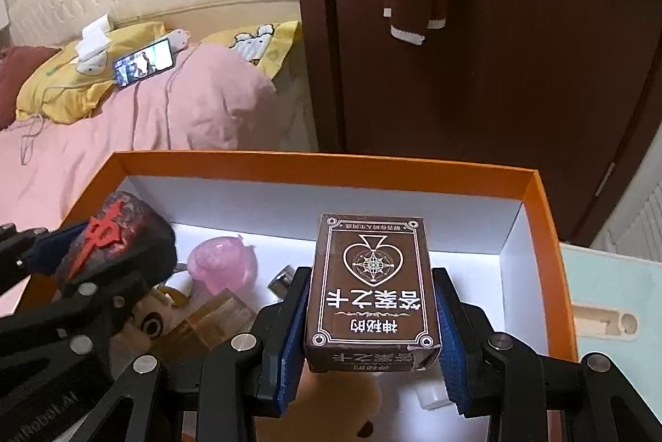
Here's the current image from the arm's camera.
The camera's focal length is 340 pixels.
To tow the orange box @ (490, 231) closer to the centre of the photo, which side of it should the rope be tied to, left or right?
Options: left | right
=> left
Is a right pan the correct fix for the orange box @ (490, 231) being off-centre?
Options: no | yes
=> yes
